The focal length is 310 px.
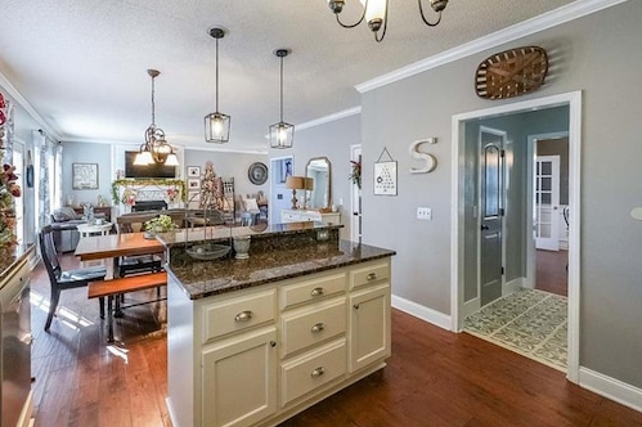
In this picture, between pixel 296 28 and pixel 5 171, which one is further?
pixel 296 28

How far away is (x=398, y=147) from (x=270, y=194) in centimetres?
450

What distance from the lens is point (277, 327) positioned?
1.78m

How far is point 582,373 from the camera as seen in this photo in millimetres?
2535

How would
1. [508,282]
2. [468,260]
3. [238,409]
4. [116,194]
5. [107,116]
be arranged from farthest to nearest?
[116,194], [107,116], [508,282], [468,260], [238,409]

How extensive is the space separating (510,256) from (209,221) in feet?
13.6

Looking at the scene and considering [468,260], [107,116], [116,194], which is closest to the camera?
[468,260]

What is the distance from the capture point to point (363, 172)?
4.03 m

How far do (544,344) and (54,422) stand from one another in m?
3.75

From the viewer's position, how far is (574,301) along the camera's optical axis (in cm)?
253

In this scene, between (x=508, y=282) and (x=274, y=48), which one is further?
(x=508, y=282)

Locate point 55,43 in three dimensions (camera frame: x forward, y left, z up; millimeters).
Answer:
(2370, 2324, 1493)

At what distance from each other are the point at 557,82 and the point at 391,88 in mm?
1523

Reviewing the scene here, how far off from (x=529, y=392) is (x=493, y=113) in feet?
6.96

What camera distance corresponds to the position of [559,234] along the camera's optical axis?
704 cm

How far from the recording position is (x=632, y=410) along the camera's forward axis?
2.32m

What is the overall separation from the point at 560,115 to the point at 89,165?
972 cm

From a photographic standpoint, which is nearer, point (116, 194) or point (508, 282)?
point (508, 282)

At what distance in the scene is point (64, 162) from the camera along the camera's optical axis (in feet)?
24.0

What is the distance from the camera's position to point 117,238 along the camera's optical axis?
3.47m

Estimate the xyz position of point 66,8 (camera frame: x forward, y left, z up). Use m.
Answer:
(1.89, 1.79, 1.44)

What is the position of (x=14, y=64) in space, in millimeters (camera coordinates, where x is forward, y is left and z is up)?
(2763, 3166, 1534)

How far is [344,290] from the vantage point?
6.94 ft
